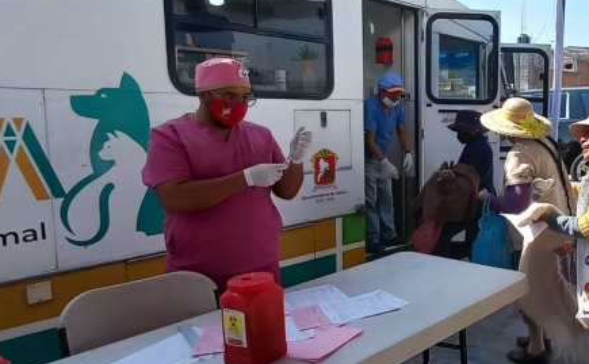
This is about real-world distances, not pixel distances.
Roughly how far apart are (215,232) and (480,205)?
251 centimetres

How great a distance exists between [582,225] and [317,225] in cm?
185

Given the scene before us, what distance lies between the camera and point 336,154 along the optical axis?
3.80 metres

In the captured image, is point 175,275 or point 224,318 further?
point 175,275

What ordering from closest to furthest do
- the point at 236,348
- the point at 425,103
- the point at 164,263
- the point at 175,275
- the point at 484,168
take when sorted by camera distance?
the point at 236,348 → the point at 175,275 → the point at 164,263 → the point at 484,168 → the point at 425,103

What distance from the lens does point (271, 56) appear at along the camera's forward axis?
3318 millimetres

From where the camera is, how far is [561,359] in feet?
11.5

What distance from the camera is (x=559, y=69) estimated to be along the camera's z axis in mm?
4641

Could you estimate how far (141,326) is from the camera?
207 centimetres

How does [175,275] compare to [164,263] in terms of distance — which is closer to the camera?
[175,275]

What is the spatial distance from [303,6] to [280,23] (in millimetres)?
269

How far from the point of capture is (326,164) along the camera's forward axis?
147 inches

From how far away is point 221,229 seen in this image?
2.21 meters

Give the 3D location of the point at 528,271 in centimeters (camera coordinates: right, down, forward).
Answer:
(136, 52, 307)

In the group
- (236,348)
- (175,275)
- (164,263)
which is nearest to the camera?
(236,348)

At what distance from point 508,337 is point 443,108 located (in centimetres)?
202

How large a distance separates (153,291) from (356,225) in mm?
2176

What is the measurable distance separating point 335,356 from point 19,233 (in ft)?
5.07

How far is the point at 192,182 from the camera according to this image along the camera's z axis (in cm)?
213

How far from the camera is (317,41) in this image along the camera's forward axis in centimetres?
360

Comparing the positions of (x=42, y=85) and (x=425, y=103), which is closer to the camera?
(x=42, y=85)

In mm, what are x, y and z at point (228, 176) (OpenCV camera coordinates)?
(-261, -23, 2118)

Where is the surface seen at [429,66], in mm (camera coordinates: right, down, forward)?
(1228, -1044, 4717)
